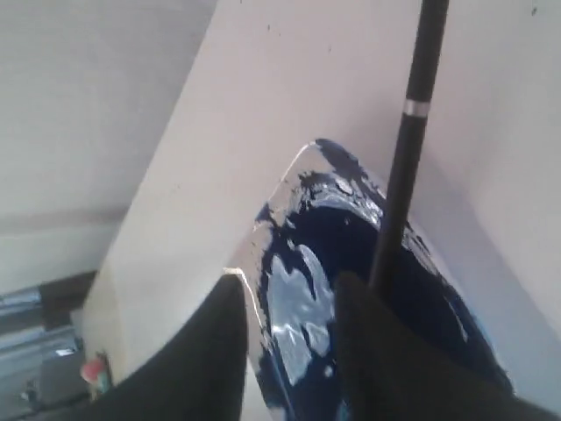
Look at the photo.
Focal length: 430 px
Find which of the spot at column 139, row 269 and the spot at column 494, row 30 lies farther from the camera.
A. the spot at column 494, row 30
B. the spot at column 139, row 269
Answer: B
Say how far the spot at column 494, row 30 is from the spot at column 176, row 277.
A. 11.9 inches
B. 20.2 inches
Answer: B
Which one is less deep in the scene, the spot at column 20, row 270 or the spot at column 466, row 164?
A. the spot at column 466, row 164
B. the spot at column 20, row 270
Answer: A
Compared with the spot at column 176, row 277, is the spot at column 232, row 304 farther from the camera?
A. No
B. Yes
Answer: A
